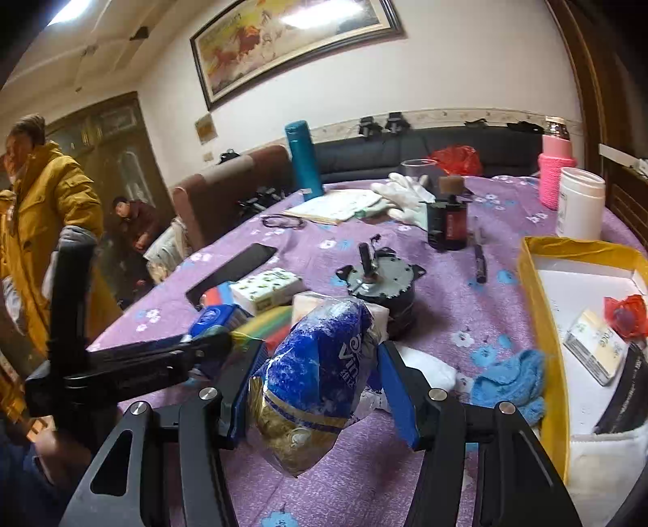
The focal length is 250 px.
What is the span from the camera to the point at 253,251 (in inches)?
16.53

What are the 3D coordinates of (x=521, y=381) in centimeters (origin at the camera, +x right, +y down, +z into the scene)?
(11.5, 5.8, 9.8)

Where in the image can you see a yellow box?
(543, 324)

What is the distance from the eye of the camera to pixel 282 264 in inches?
14.52

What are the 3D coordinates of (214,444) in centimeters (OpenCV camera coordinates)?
(-3.0, 4.7, 5.4)

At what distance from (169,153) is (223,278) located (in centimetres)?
319.6

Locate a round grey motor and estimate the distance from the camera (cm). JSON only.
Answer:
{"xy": [383, 284], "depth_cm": 19.4}

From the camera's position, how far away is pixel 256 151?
164.9 centimetres

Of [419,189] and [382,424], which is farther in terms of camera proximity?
[419,189]

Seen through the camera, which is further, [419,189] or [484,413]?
[419,189]

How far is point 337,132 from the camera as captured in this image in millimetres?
1595

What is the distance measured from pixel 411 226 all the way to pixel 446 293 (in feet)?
0.577

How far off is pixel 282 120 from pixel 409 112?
1.016m

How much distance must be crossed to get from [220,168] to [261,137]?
75.5 centimetres

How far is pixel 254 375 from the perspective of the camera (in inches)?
3.41

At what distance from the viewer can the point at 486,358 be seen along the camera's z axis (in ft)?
0.520

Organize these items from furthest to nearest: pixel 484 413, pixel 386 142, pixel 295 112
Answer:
pixel 295 112, pixel 386 142, pixel 484 413

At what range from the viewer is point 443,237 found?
0.282m

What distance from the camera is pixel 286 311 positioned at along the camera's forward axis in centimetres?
21.8

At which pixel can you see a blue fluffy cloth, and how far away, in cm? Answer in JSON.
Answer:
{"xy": [510, 381], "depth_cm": 10.3}
